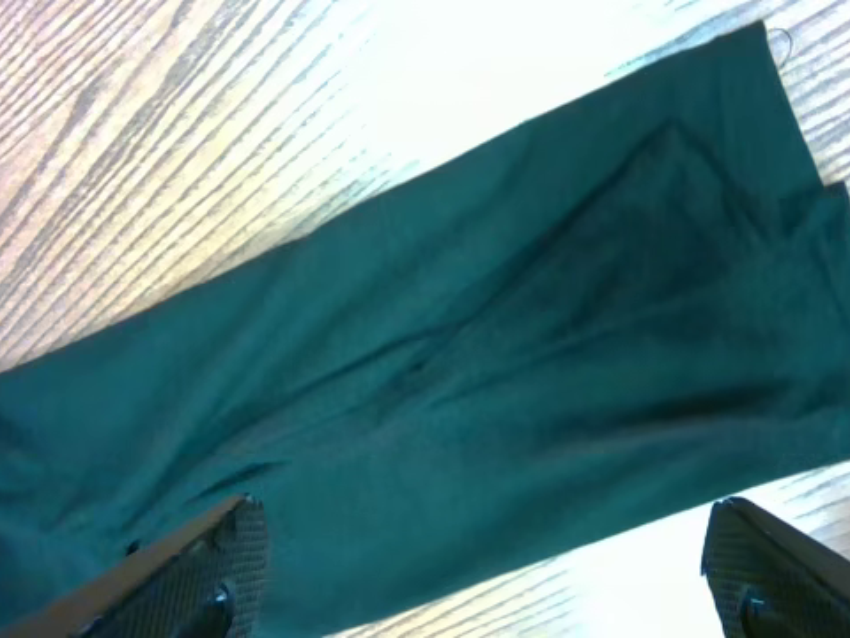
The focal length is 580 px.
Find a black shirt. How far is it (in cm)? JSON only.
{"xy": [509, 355], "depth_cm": 27.8}
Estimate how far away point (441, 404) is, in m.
0.292
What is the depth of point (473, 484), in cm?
30.4
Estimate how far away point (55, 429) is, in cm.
33.7
